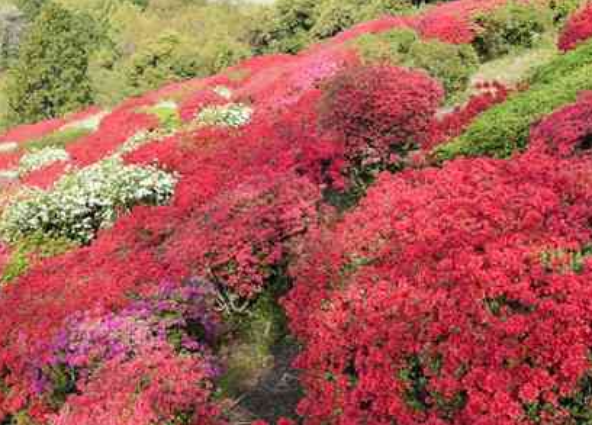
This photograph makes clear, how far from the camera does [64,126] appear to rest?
27328 mm

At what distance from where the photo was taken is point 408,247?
5.08 m

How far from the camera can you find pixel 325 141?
983 cm

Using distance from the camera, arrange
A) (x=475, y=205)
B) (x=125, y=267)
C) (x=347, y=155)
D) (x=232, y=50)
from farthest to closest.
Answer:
(x=232, y=50), (x=347, y=155), (x=125, y=267), (x=475, y=205)

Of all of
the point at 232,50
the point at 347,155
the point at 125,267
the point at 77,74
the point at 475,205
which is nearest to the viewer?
the point at 475,205

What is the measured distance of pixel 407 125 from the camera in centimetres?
1039

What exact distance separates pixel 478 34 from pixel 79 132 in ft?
42.7

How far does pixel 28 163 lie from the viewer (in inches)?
740

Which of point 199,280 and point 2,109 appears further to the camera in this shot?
point 2,109

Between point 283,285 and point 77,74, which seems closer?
point 283,285

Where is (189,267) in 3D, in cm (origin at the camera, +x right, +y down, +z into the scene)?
(-100, 52, 737)

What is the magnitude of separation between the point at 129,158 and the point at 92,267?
15.5 ft

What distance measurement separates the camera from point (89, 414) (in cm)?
527

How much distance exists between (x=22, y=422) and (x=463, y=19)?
13893 millimetres

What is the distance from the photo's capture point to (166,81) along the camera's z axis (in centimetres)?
4991

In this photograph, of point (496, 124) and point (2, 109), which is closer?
point (496, 124)

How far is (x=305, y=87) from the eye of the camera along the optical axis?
1654 centimetres

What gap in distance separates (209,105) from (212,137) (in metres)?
5.70

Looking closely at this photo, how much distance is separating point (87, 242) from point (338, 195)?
373 cm

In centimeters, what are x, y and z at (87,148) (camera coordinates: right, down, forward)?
(-475, -145, 1788)

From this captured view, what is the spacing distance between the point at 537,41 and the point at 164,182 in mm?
9936

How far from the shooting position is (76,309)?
7023 mm

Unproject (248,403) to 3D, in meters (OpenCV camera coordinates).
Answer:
(-0.41, 1.67, 6.78)
